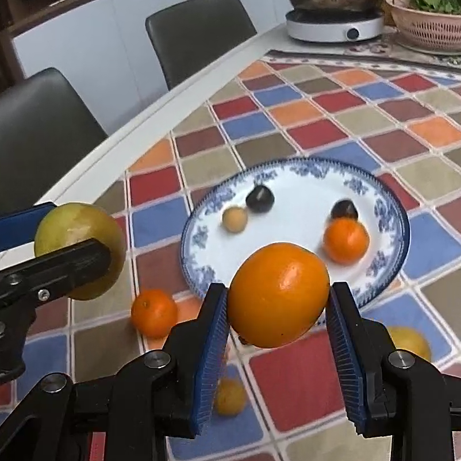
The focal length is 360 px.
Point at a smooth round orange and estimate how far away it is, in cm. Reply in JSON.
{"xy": [280, 290], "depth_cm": 10.6}
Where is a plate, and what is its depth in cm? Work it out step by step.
Pixel: (306, 187)
Opposite edges: (186, 222), (409, 236)
Size in pixels = √((409 - 186)² + (236 - 222)²) = 223 px
Real size ≈ 22.0 cm
Depth = focal length · real size / size in pixels = 360 · 22.0 / 223 = 35.5 cm
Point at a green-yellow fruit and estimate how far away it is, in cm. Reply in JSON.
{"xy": [66, 226], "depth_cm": 13.5}
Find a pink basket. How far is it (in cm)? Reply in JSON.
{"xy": [430, 31], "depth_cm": 62.5}
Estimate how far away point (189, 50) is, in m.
0.895
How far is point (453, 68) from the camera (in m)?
0.624
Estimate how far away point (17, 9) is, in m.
0.937
